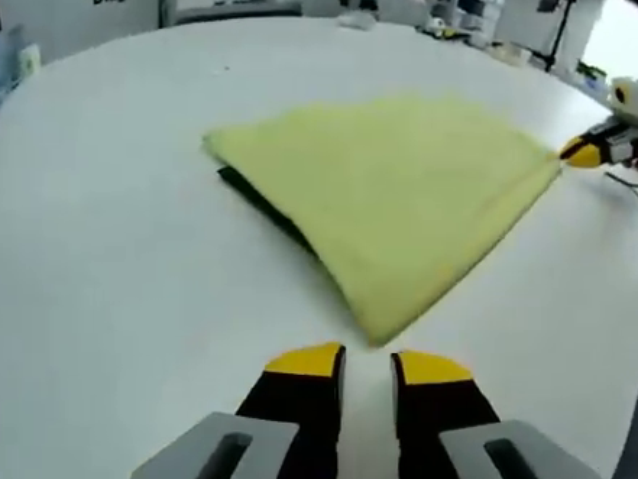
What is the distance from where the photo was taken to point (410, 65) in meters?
0.53

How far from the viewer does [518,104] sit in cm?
48.3

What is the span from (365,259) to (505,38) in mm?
5462

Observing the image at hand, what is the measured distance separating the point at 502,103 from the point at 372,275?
1.684 ft

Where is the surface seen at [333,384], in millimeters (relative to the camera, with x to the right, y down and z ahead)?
(3, 42, 82)

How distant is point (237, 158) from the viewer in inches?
8.91

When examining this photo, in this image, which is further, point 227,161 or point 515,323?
point 227,161

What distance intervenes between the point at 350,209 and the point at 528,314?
13.6 cm

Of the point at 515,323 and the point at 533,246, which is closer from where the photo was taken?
the point at 515,323

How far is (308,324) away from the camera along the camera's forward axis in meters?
0.15

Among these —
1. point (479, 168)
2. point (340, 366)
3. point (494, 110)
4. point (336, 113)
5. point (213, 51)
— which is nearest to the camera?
point (340, 366)

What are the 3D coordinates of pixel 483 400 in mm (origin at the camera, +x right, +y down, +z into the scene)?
(43, 46, 68)

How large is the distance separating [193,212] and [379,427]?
0.17 metres

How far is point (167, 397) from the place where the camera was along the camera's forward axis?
0.11 meters

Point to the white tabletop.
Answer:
(91,258)

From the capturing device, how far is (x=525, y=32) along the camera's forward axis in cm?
319.9

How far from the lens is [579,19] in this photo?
8.836 ft

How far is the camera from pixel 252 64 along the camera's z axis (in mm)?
417

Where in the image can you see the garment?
(388,185)
